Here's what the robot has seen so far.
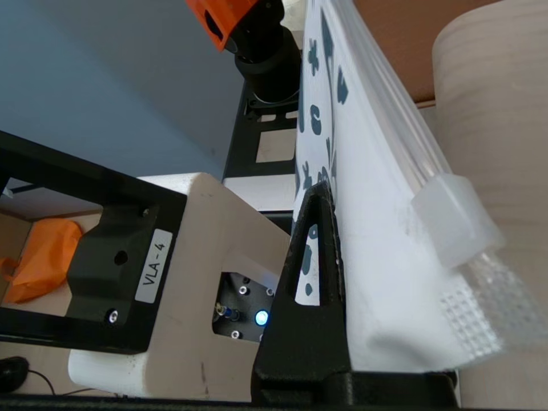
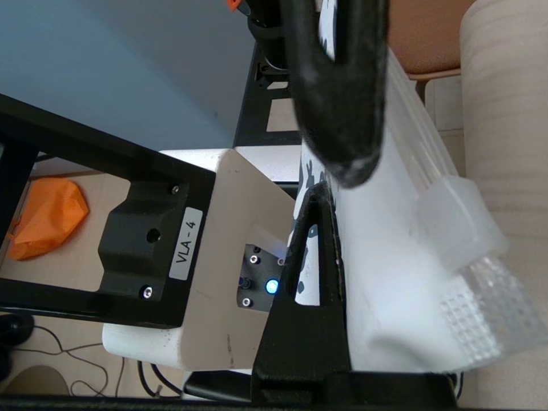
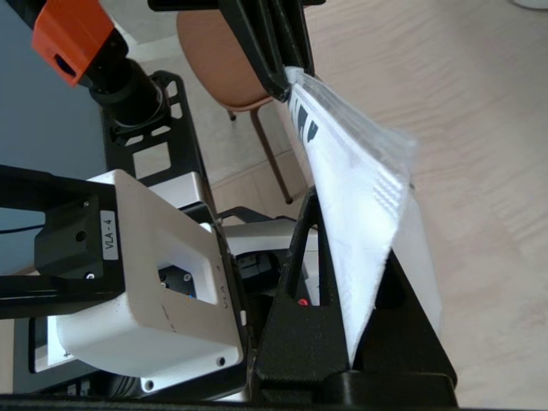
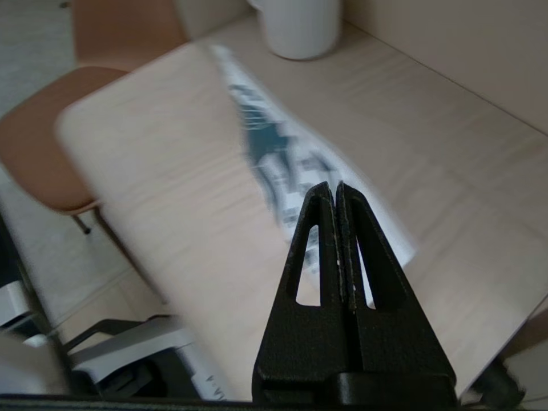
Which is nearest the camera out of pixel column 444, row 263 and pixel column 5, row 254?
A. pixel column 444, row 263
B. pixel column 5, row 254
A
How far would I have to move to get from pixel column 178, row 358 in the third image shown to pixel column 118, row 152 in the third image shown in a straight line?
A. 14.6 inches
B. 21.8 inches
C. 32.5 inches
A
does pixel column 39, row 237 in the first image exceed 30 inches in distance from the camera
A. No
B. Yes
B
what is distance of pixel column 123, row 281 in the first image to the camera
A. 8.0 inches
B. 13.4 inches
A
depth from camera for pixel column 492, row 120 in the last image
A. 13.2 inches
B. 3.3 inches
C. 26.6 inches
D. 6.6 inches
A
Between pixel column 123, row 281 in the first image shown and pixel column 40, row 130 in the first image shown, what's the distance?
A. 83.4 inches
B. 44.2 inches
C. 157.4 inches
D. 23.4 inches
B
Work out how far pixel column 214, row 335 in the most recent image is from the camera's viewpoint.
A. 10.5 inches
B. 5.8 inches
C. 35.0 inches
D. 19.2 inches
A
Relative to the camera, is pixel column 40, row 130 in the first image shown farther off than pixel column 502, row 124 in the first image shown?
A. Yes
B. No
A
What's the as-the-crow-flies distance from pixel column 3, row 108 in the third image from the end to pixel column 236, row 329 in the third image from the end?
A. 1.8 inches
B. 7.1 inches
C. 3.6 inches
B
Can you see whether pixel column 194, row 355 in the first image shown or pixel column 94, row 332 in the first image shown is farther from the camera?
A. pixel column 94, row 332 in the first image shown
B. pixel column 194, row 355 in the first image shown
B
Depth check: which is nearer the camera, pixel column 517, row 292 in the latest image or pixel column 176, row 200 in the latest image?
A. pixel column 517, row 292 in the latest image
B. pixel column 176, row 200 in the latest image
A
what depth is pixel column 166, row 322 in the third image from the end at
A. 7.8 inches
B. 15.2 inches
A
